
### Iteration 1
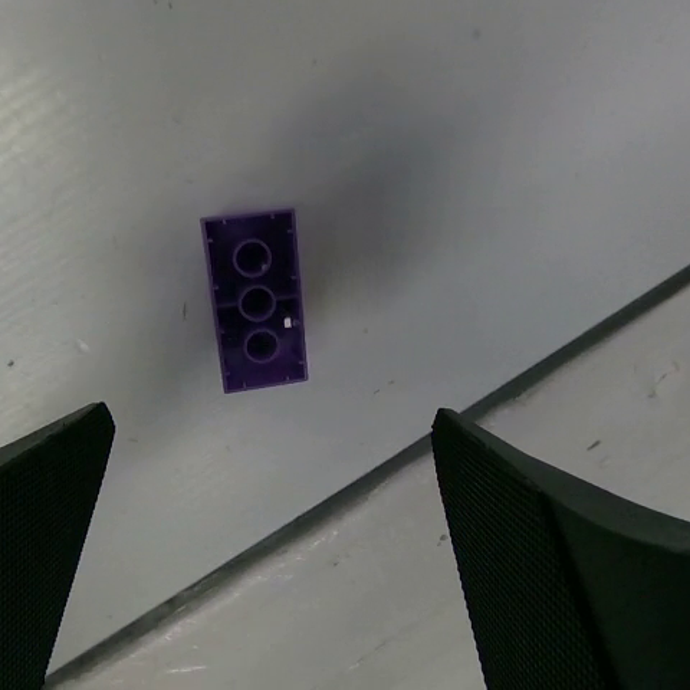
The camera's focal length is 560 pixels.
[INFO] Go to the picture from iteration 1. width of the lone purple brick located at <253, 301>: 3 cm

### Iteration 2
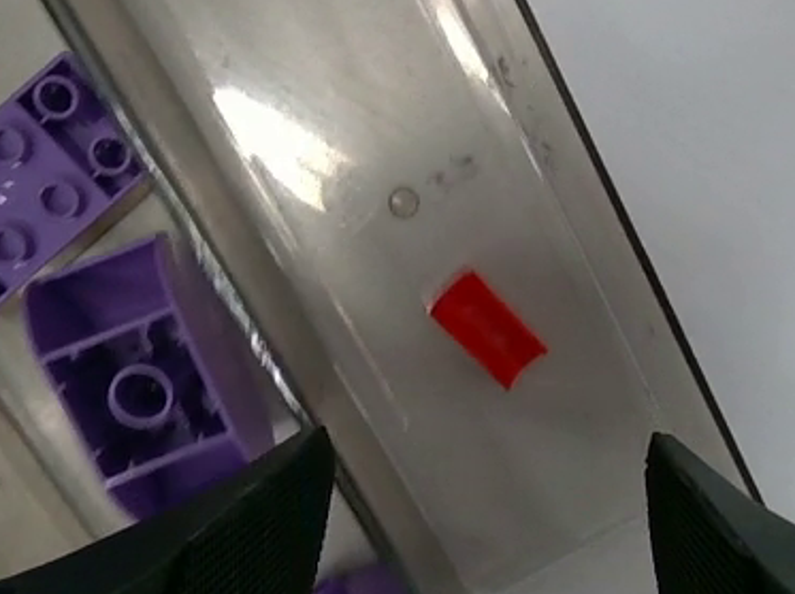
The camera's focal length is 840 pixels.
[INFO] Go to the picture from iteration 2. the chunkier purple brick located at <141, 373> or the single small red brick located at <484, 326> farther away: the single small red brick
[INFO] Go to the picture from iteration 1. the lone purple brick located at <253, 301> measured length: 6 cm
